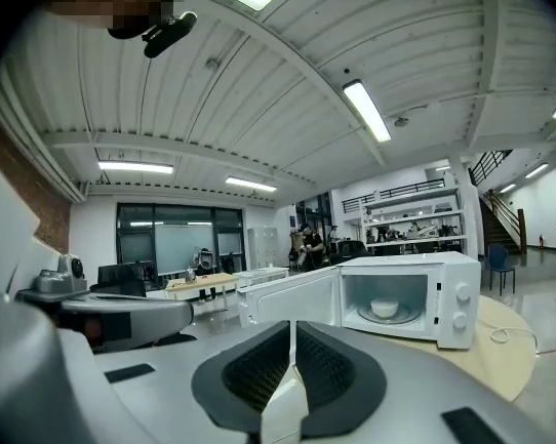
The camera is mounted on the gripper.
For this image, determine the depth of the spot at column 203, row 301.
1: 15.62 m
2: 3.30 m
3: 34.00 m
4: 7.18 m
2
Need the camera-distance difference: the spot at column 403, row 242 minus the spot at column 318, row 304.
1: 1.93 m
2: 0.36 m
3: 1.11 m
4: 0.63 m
1
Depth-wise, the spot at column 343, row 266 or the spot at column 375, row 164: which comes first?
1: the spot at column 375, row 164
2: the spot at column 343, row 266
2
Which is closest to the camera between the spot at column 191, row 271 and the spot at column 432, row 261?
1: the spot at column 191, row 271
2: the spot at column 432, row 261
2
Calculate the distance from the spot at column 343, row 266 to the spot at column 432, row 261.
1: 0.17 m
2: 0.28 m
2
